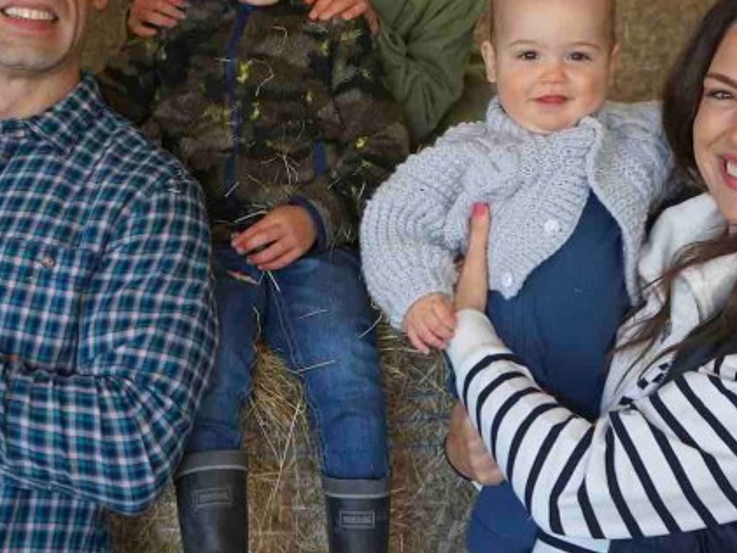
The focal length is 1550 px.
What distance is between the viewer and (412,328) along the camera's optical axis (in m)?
2.15

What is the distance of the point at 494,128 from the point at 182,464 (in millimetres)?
664

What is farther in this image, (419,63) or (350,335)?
(419,63)

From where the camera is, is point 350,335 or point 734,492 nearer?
point 734,492

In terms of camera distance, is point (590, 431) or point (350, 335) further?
point (350, 335)

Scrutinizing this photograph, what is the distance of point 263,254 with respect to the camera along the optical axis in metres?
2.32

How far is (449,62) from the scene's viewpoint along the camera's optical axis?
9.07 ft

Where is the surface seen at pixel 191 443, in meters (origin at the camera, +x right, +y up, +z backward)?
(-0.25, -0.24, -2.20)

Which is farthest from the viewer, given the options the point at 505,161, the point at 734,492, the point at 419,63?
the point at 419,63

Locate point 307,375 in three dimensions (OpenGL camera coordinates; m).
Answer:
(-0.09, -0.15, -2.31)

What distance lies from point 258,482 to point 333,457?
16 centimetres

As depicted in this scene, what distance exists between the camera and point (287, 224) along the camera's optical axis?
2324 millimetres

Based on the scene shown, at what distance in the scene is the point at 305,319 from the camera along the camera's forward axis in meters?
2.33

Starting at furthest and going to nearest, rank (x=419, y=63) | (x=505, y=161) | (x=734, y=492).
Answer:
(x=419, y=63), (x=505, y=161), (x=734, y=492)

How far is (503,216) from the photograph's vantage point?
220cm

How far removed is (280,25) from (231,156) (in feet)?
0.78

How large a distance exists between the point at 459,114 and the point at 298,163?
0.50m

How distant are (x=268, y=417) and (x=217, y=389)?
0.38 feet

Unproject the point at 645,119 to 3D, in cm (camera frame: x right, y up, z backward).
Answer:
(42, 24, -234)

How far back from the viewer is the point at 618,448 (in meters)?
1.87

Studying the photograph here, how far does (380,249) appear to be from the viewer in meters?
2.21

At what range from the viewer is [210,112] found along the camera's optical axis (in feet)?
8.23

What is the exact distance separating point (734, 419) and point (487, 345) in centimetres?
36
